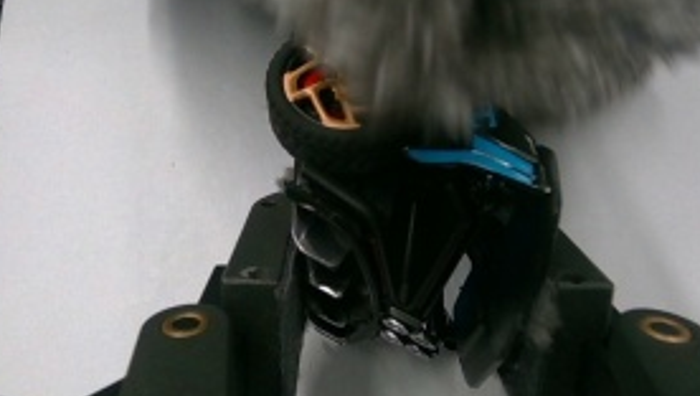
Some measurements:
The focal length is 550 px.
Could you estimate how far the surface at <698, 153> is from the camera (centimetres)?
It's about 14.3 centimetres away.

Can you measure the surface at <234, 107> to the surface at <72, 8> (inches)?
Estimated: 2.8 inches.

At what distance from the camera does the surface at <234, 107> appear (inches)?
Looks like 6.0 inches.

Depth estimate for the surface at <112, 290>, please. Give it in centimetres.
12.6 centimetres.

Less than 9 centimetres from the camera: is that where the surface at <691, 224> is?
no

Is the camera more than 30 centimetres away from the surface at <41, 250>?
no

